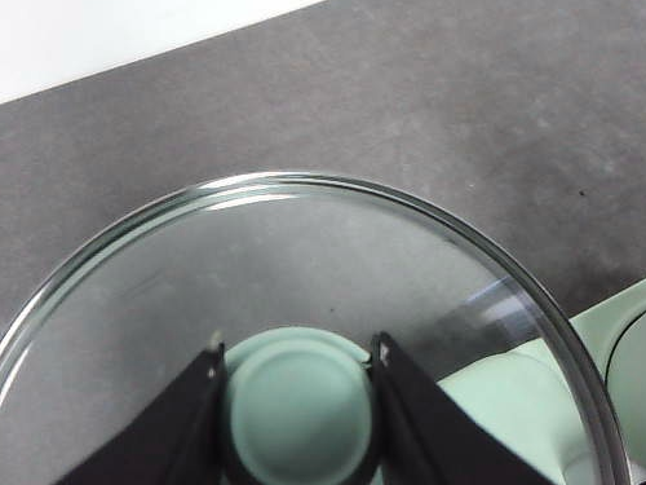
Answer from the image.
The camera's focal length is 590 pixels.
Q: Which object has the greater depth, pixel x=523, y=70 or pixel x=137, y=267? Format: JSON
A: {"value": "pixel x=523, y=70"}
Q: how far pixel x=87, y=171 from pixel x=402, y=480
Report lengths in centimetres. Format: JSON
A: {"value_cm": 41.8}
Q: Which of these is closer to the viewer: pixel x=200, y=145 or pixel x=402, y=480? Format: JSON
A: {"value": "pixel x=402, y=480"}
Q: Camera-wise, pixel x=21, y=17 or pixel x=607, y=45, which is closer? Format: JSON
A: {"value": "pixel x=21, y=17"}
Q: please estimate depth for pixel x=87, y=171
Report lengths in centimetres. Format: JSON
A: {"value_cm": 45.3}
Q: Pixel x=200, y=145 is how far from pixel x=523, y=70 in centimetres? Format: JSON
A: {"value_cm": 29.7}
